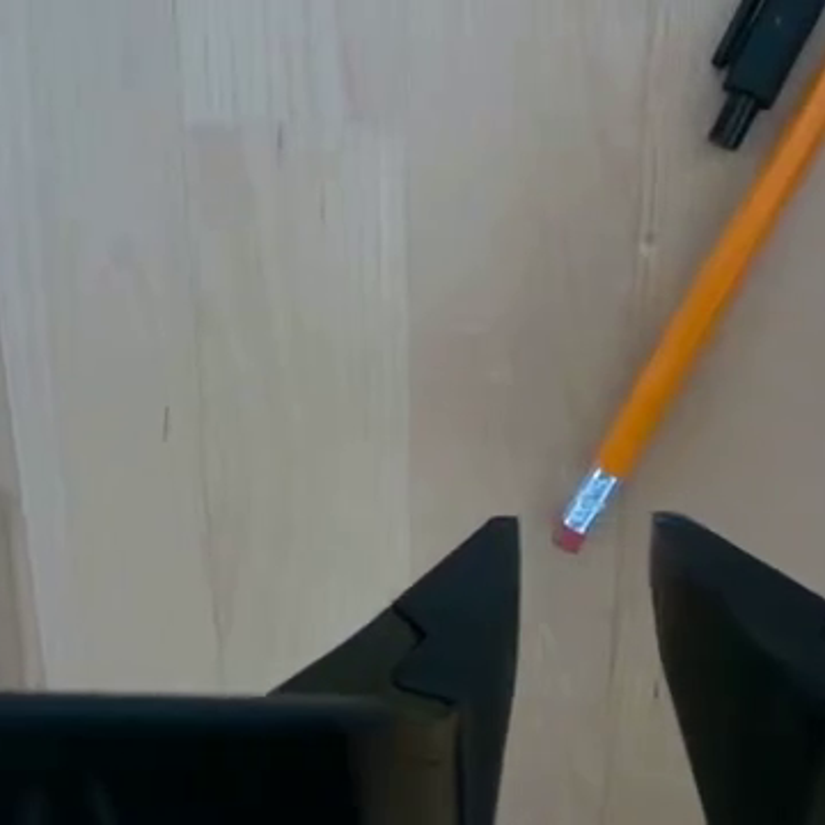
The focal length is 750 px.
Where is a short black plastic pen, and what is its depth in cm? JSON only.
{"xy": [768, 65], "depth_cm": 13.5}
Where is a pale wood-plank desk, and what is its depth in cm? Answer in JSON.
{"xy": [211, 344], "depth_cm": 16.1}
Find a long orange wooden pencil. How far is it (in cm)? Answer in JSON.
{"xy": [716, 310], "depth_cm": 14.5}
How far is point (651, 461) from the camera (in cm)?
15.8
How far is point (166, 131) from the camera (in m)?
0.15
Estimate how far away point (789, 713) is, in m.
0.06
